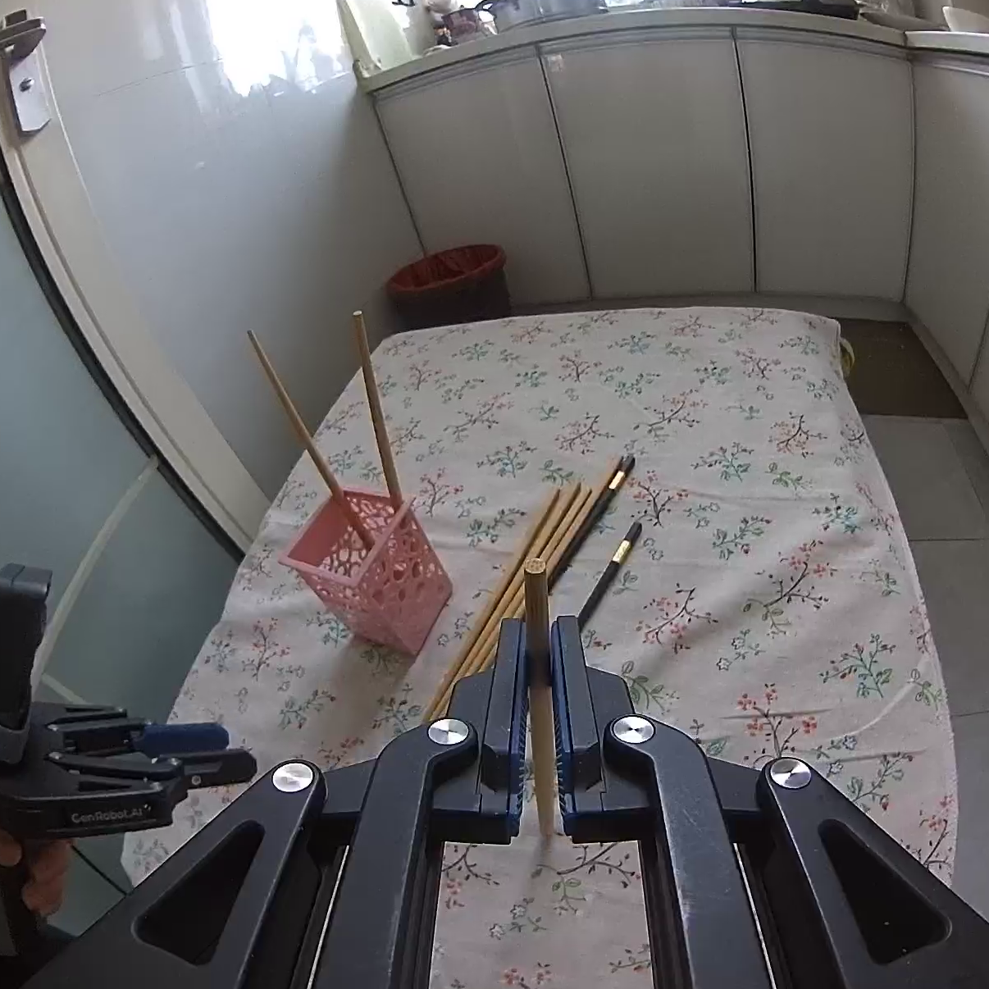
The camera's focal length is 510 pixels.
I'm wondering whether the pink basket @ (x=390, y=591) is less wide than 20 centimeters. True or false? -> true
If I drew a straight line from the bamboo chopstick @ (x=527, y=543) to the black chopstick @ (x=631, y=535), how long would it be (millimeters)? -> 82 millimeters
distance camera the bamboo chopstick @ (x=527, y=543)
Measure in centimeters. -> 39.9 centimeters
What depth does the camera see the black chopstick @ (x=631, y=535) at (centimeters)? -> 38.5 centimeters
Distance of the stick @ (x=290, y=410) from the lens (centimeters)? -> 31.5 centimeters
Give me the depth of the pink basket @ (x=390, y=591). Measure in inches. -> 12.7 inches
